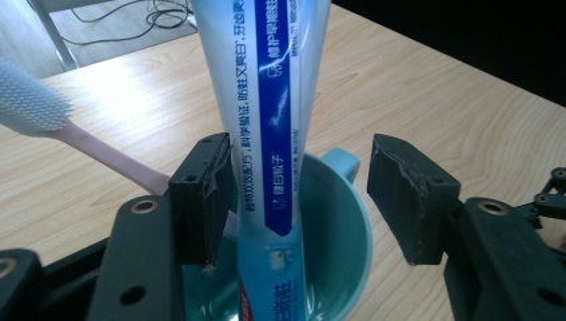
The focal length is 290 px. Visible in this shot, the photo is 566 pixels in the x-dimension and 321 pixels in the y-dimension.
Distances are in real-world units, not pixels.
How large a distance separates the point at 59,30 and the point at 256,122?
208.5 centimetres

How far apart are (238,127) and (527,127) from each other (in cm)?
37.1

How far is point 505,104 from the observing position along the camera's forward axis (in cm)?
35.0

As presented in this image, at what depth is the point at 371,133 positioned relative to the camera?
0.303 meters

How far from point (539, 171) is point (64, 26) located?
7.133 feet

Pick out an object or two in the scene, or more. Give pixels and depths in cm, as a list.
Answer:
- pink toothbrush (100,150): 9.3 cm
- teal mug (337,221): 13.8 cm

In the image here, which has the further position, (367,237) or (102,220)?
(102,220)

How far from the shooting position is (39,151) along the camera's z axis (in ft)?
0.856

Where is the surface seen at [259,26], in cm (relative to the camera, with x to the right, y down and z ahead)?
(-0.7, -4.3, 9.3)

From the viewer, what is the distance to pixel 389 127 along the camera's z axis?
12.19 inches

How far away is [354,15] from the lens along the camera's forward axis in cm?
50.2

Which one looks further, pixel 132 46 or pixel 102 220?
pixel 132 46

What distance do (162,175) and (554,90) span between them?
670 millimetres

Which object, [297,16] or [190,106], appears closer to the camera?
[297,16]

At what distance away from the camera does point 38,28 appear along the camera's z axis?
1632mm

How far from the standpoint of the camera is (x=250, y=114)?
100mm

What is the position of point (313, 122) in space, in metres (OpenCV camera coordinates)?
(0.033, -0.040, 0.308)

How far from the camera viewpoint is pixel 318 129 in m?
0.302
